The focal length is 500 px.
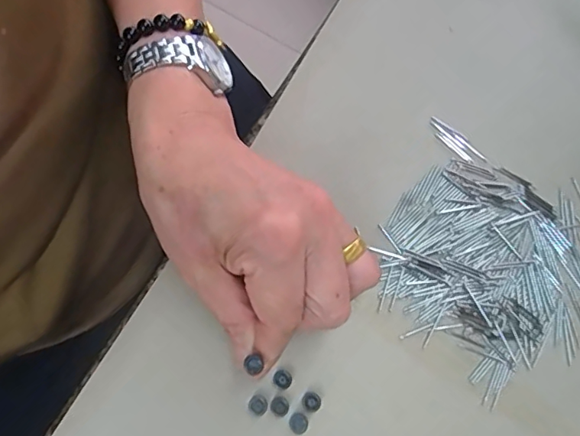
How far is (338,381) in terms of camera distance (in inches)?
9.88

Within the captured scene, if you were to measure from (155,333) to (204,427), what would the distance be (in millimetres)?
52

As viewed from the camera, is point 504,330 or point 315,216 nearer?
point 315,216

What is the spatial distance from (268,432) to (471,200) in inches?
6.34

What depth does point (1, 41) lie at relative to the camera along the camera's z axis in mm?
190

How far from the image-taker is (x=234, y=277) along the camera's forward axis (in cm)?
22.1

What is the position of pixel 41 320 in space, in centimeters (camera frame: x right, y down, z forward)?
(-13.8, 5.7, 27.7)

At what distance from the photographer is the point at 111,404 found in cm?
24.8

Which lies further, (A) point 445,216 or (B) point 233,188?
(A) point 445,216

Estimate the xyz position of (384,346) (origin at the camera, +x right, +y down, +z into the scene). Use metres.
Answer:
(0.048, 0.065, 0.254)

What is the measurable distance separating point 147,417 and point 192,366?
3.2 cm

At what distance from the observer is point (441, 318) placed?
0.259 m

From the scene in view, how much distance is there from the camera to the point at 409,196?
0.887ft

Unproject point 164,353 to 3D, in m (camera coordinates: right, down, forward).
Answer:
(-0.064, 0.069, 0.255)

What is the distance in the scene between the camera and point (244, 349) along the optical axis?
0.236 meters

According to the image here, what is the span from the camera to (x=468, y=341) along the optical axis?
0.848 ft

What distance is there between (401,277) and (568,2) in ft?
0.612

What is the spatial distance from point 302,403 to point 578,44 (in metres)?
0.258

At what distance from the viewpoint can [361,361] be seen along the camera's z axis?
0.252 metres

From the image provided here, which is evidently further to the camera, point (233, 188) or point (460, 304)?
point (460, 304)

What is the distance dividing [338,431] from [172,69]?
0.631 ft
